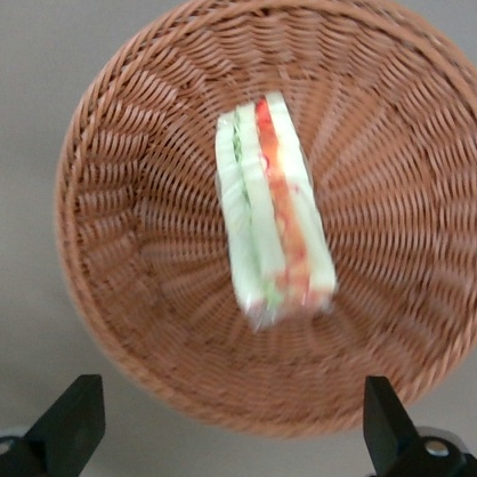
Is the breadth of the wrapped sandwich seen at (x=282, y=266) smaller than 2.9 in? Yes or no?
Yes.
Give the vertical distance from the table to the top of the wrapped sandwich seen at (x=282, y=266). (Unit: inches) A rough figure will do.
Roughly 5 in.
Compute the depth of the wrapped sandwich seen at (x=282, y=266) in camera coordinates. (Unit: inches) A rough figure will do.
Roughly 8 in.
